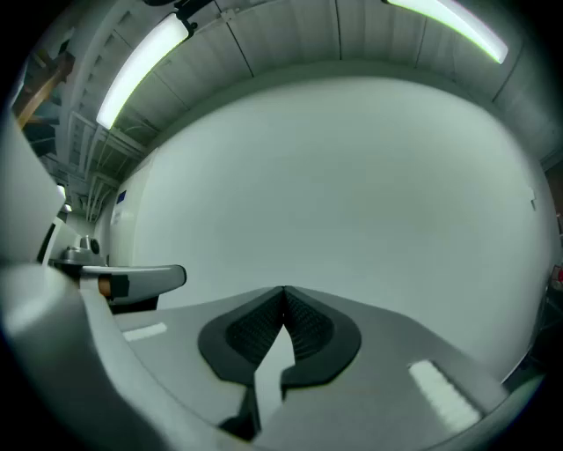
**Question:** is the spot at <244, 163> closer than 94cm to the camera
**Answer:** Yes

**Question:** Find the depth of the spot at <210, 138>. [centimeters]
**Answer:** 58.7cm

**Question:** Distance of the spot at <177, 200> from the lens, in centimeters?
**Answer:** 55.9cm

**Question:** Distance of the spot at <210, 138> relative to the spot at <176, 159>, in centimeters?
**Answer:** 29.9cm

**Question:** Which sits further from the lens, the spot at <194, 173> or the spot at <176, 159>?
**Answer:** The spot at <176, 159>

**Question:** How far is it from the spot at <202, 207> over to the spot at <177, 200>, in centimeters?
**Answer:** 22.5cm

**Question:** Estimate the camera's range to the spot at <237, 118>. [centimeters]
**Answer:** 56.3cm

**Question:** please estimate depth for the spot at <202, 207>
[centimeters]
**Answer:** 49.2cm

